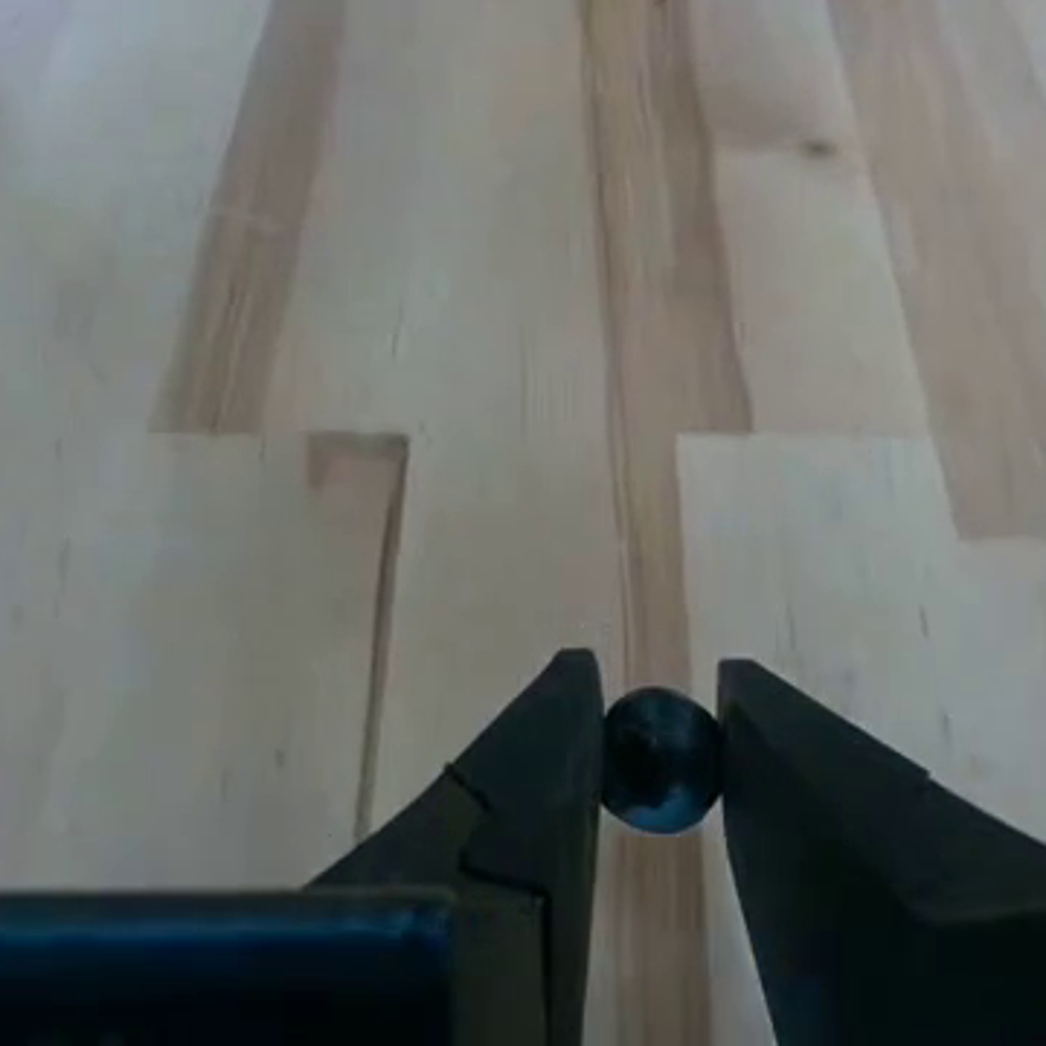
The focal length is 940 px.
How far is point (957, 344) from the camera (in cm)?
16.8
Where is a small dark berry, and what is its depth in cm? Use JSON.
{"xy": [661, 756], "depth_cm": 9.5}
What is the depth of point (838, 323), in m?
0.17
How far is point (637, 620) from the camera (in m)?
0.14
